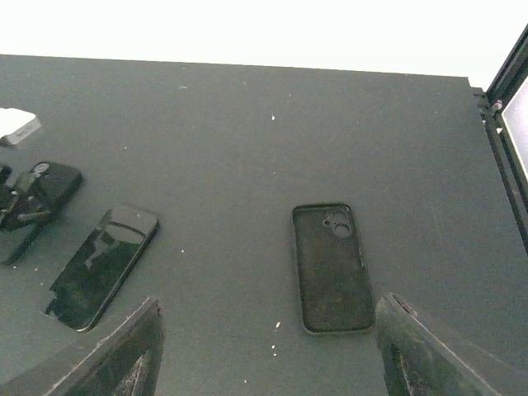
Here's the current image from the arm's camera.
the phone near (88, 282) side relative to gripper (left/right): left
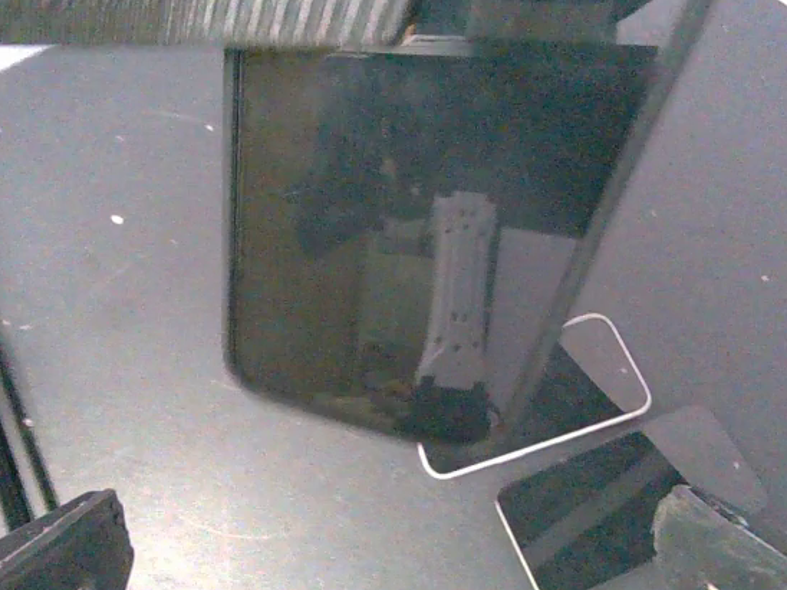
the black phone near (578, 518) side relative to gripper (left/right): right
